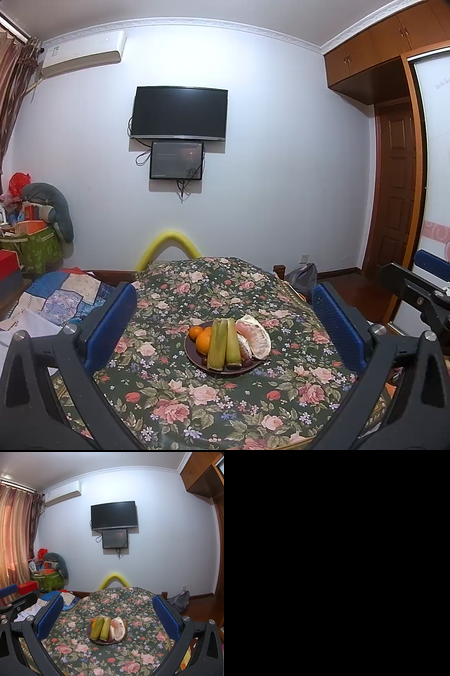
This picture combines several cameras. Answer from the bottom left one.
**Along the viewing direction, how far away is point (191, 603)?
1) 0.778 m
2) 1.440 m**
2

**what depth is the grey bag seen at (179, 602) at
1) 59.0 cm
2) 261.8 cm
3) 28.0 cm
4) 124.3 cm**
4

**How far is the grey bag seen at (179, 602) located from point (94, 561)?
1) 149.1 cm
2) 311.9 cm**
1

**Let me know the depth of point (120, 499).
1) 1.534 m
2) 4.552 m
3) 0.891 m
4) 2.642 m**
1

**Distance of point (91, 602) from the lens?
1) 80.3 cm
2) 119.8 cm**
1

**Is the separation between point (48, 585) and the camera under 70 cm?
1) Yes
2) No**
2

